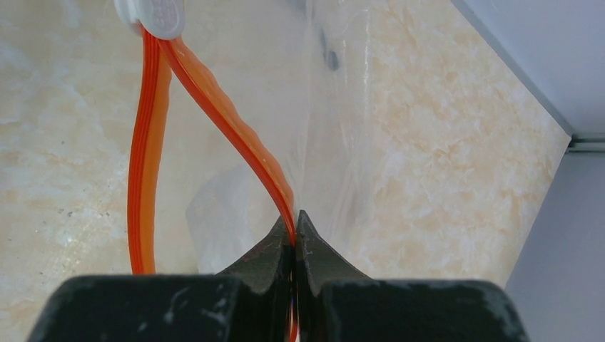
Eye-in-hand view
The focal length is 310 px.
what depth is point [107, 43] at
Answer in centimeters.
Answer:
around 26.5 cm
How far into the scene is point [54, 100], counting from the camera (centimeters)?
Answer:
around 25.4 cm
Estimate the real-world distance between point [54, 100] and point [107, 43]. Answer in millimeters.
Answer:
around 65 mm
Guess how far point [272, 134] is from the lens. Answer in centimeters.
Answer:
around 32.6 cm
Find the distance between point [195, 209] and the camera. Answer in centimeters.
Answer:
around 30.3 cm
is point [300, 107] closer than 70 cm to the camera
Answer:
yes
